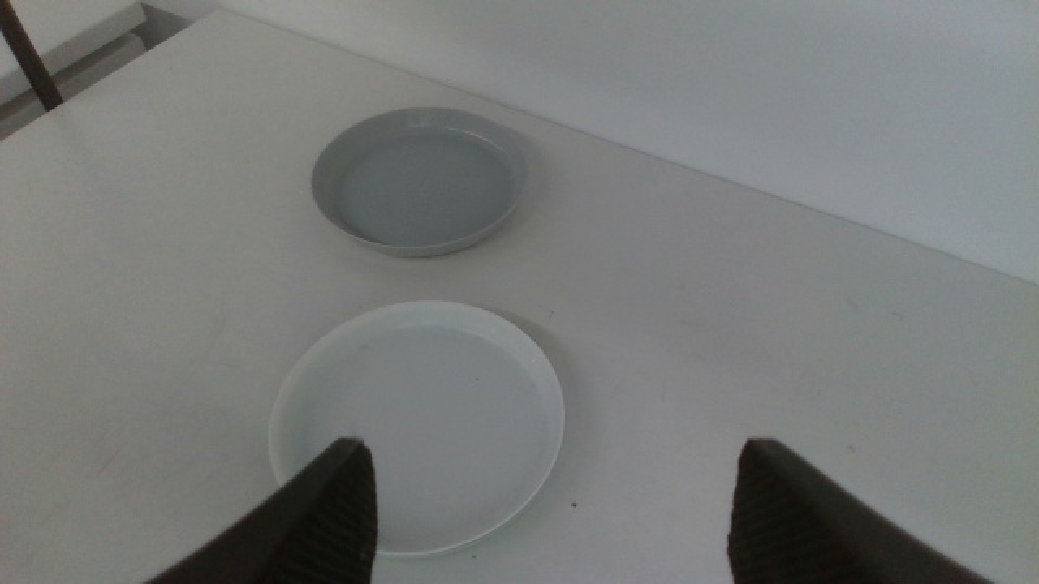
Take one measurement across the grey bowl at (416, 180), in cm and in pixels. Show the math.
Physical size ≈ 18.2 cm
Opposite edges: (312, 181), (521, 181)
Size in pixels = 521 - 312 = 209 px
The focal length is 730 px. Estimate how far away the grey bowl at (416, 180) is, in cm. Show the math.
Depth = focal length · physical size / size in pixels = 730 · 18.2 / 209 = 63.6 cm
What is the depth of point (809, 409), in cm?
50.6
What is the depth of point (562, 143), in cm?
69.9
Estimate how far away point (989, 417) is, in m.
0.499
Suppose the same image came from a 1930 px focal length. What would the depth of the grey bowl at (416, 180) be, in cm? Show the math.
Depth = focal length · physical size / size in pixels = 1930 · 18.2 / 209 = 168.1 cm
